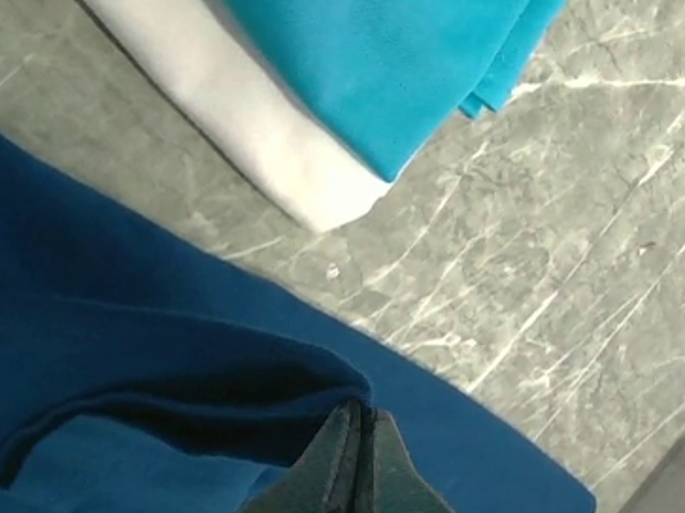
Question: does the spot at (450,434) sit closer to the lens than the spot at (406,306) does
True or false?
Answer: False

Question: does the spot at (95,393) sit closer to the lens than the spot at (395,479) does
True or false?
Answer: False

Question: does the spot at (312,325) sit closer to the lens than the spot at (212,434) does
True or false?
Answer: False

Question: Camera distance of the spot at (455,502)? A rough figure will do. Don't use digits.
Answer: Eighteen inches

